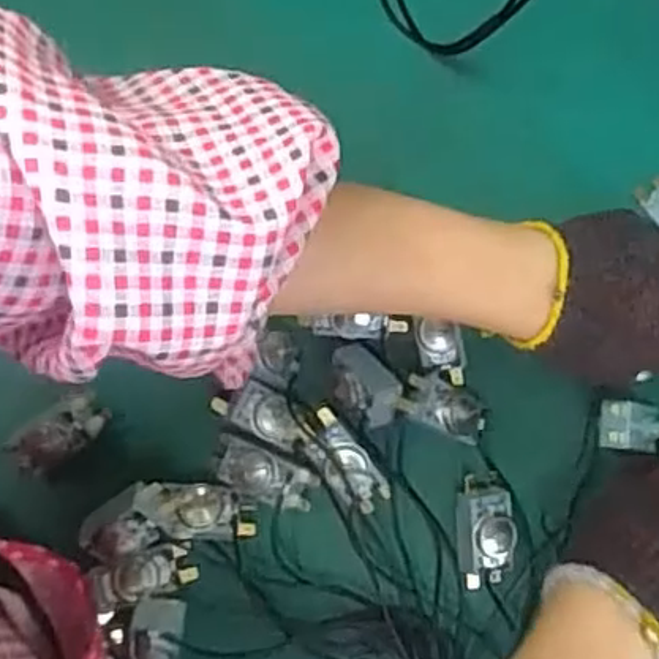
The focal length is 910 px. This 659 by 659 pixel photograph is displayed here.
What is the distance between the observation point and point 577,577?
413 mm

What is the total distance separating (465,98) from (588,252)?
0.666 ft

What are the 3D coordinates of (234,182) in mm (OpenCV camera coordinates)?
(-31, -50, 308)

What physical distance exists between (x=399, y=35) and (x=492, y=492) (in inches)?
11.86

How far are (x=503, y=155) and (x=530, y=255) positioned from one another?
0.710 ft

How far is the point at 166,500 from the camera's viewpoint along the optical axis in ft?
1.70

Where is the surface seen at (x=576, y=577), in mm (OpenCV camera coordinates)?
(114, 113, 413)

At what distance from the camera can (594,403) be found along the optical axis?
53.7 cm

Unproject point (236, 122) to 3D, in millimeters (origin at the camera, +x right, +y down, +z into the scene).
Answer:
(-32, -75, 329)

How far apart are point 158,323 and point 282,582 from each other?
11.77 inches

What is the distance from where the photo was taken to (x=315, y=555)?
55.0cm

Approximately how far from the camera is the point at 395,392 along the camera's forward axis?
20.67 inches

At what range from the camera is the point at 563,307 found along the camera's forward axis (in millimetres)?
418

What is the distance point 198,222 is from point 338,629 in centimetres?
32.6

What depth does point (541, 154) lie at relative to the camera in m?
0.61

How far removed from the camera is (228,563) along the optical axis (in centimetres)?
55.1

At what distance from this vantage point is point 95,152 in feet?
0.91
